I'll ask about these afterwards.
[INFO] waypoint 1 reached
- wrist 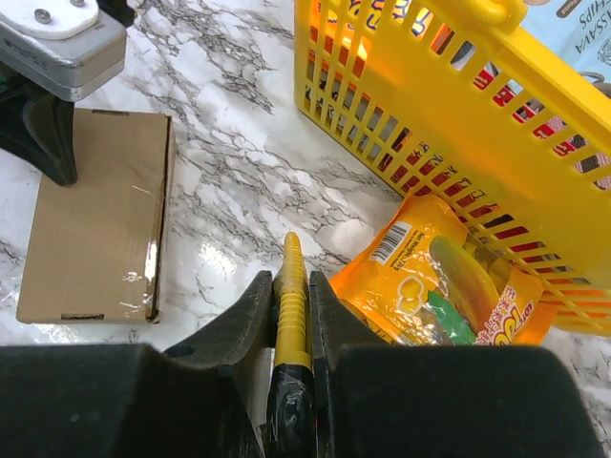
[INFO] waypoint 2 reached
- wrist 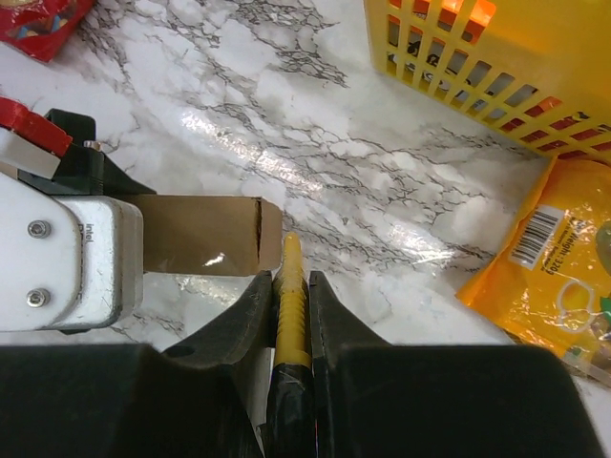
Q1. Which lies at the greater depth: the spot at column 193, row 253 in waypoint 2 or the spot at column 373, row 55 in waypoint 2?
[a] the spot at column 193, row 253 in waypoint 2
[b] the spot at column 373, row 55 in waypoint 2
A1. b

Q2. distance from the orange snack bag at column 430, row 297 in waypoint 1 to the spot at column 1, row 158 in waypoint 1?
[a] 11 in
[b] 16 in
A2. b

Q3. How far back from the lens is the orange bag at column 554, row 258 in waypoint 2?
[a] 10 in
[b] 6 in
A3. a

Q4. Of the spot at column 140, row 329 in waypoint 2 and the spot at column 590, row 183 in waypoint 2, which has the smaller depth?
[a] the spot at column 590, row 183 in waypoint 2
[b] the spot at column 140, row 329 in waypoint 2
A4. a

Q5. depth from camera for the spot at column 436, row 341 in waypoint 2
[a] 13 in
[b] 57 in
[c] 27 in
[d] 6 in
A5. a

